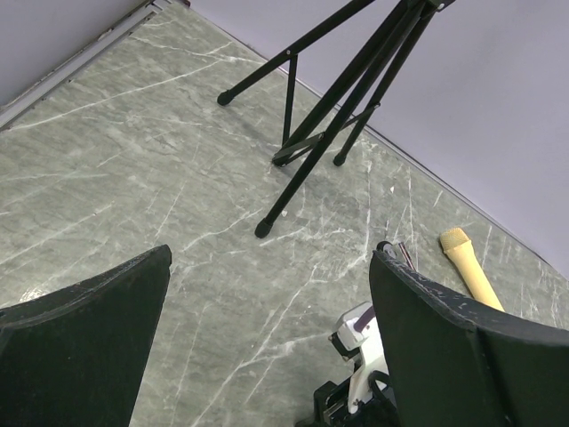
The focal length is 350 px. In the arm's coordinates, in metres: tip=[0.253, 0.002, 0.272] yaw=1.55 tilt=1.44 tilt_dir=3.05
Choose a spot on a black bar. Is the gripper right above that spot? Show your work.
Black bar: at (226, 95)
Going straight down, the gripper lands at: (151, 350)
Gap right in the image ≈ 0.030 m
Gap up in the image ≈ 0.360 m
Image right, in the arm's axes = (cos(yaw), sin(yaw)) = (cos(1.55), sin(1.55)) = (0.021, 1.000)
Image up, in the arm's axes = (-sin(yaw), cos(yaw)) = (-1.000, 0.021)
Move = gap right × image right + gap up × image up = 0.030 × (0.021, 1.000) + 0.360 × (-1.000, 0.021) = (-0.359, 0.038) m
Target = tip + move = (0.253, 0.002) + (-0.359, 0.038) = (-0.106, 0.040) m
Distance to move = √((-0.359)² + 0.038²) = 0.361 m
Lined up (within 0.02 m)? 0.361 ≥ 0.02, so no
